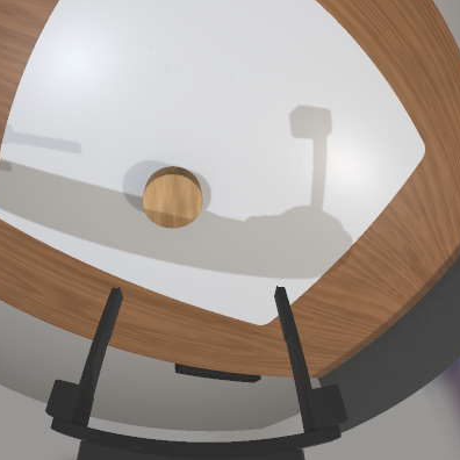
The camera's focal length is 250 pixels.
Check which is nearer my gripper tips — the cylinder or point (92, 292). cylinder
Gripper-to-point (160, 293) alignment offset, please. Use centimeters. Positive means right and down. (-6.3, 15.6)
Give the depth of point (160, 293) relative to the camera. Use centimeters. 34.0
